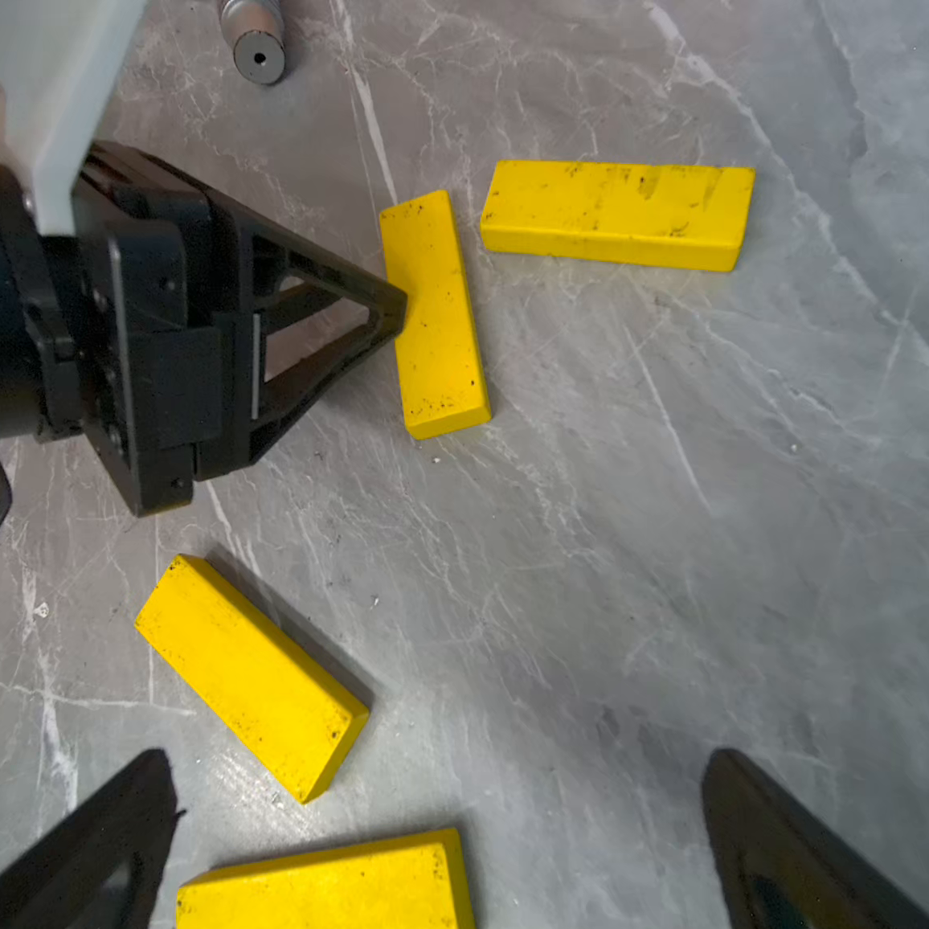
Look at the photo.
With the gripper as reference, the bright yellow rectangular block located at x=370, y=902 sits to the left.
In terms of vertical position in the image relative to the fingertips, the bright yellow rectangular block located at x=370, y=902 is further down.
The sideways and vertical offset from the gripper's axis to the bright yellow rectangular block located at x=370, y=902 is 2.0 centimeters to the left and 8.6 centimeters down.
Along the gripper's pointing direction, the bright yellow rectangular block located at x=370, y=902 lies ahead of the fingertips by 2.5 centimeters.
